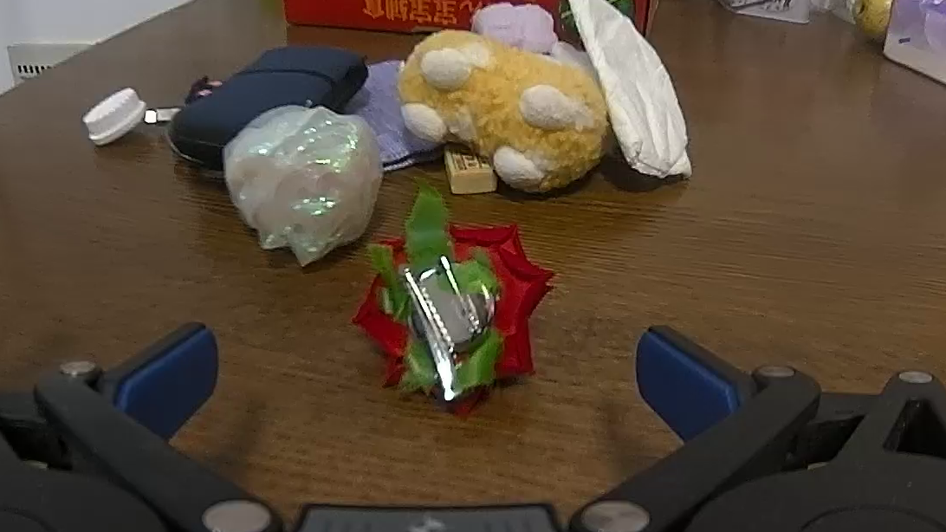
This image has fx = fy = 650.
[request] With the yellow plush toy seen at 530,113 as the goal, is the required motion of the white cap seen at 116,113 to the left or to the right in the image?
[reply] right
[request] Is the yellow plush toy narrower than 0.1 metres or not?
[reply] yep
